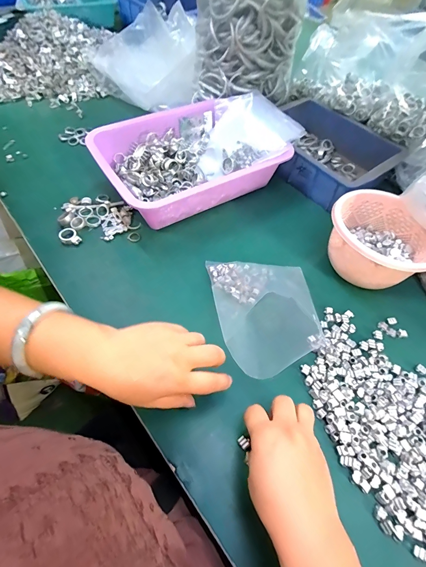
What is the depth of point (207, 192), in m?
0.48
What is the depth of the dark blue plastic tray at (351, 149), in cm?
57.3
